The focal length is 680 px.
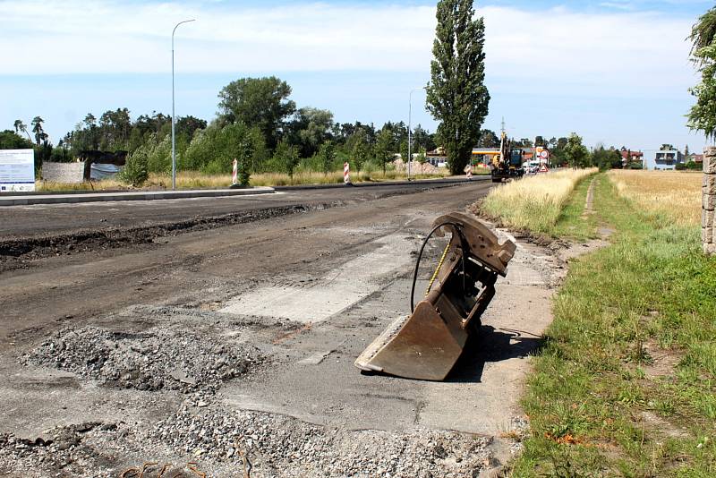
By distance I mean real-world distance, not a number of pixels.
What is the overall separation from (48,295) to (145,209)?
13.0 m

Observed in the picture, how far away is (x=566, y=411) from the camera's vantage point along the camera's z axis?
4.71 meters

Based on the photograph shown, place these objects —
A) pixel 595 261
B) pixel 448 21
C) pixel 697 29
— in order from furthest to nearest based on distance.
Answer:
pixel 448 21, pixel 697 29, pixel 595 261

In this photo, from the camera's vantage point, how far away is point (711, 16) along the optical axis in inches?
593

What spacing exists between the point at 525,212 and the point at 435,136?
56323mm

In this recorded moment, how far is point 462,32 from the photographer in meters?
71.6

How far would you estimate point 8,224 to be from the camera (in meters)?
15.7

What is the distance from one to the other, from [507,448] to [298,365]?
85.9 inches

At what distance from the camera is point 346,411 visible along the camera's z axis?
15.9 ft

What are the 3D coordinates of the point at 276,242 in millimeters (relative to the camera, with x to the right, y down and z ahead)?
(-1698, 65, 14023)

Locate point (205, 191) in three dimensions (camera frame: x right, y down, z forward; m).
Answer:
(-6.96, -2.18, 30.83)

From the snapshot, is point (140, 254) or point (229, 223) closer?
point (140, 254)

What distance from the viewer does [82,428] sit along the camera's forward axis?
14.4ft

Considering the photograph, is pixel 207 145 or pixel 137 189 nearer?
pixel 137 189

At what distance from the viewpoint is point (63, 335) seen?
6.32 metres

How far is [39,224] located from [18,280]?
7028 millimetres

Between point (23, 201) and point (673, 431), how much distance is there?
22.1 metres

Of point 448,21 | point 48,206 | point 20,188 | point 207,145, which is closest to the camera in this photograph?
point 48,206

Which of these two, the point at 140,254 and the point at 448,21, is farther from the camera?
the point at 448,21

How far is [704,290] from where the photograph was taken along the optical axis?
28.5 feet

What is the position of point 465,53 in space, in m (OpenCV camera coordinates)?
(11.36, -19.57, 71.25)

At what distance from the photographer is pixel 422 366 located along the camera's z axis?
5.48 meters

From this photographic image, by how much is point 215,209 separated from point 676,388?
1817cm
